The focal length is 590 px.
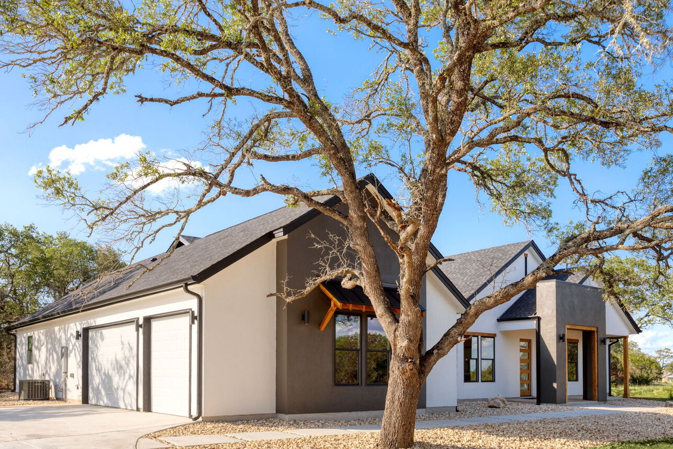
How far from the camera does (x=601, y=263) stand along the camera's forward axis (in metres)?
10.0

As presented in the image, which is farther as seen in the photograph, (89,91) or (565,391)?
(565,391)

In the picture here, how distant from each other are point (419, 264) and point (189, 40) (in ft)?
16.4

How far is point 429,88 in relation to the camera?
9.55m

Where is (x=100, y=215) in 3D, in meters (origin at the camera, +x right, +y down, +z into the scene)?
(-3.68, -0.14, 9.41)

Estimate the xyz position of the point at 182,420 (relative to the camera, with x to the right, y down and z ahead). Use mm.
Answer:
(-3241, 4137, 12471)

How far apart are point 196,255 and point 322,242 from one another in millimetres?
4316

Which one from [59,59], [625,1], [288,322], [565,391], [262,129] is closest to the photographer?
[625,1]

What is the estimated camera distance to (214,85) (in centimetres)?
944

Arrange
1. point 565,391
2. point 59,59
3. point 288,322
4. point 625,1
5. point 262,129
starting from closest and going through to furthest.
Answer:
point 625,1 → point 59,59 → point 262,129 → point 288,322 → point 565,391

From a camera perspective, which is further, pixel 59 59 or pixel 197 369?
pixel 197 369

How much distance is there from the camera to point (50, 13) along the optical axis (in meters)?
8.19

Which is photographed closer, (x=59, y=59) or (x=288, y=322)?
(x=59, y=59)

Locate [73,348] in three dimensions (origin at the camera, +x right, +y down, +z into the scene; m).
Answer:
(-8.54, 4.04, 19.46)

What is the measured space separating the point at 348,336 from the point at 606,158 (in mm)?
7009

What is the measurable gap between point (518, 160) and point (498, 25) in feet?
13.5

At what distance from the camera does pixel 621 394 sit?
2603 centimetres

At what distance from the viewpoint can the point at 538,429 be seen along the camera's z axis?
12.3 m

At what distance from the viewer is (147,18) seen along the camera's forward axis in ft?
31.4

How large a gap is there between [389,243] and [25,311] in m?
24.5

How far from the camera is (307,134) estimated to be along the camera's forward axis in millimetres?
11092

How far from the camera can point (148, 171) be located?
9.16m

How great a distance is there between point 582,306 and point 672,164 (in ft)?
41.5
